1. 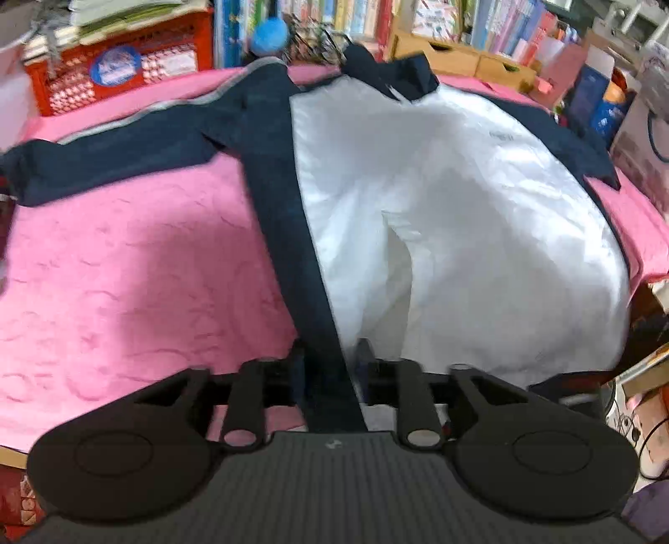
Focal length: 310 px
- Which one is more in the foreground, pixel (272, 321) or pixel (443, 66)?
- Pixel (272, 321)
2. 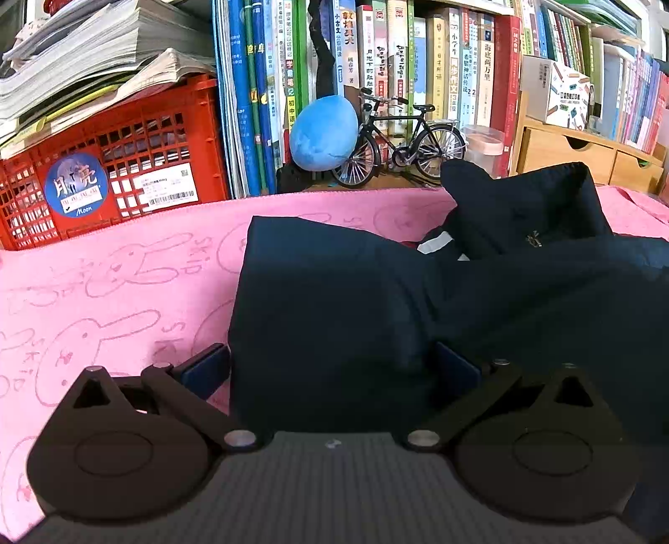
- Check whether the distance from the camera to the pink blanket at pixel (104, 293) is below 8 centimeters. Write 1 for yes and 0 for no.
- 0
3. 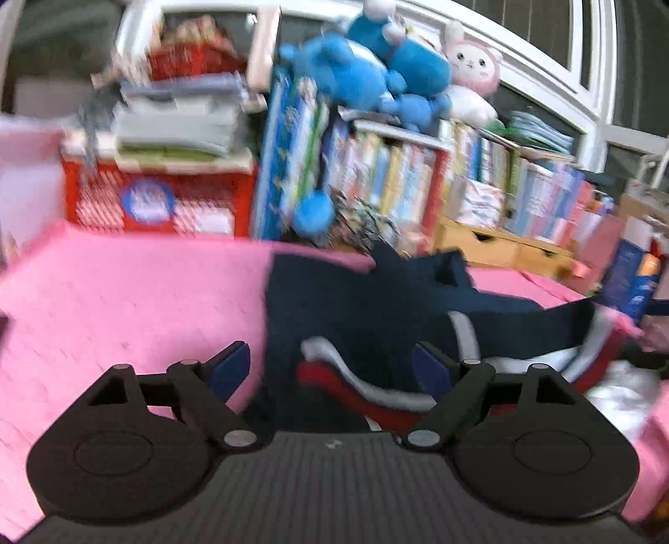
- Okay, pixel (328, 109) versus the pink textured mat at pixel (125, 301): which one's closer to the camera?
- The pink textured mat at pixel (125, 301)
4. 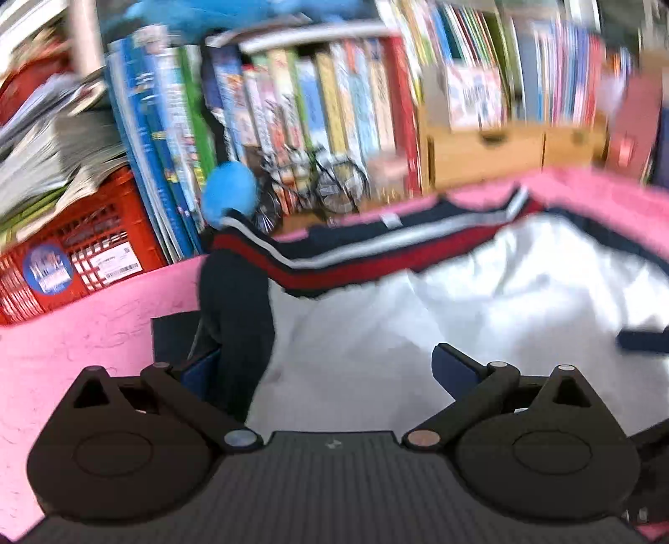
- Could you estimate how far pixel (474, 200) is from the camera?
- 37.2 centimeters
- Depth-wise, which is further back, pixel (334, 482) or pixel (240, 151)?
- Pixel (240, 151)
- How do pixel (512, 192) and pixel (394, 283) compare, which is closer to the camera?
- Pixel (394, 283)
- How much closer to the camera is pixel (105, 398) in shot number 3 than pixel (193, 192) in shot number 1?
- 16.8 centimeters
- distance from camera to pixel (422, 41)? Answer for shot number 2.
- 28.1 centimeters
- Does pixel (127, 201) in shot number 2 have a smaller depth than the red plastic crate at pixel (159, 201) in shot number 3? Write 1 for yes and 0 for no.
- 1
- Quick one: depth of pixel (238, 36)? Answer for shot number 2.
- 21.8 centimeters
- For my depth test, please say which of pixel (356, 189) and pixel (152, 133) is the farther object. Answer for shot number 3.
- Pixel (356, 189)
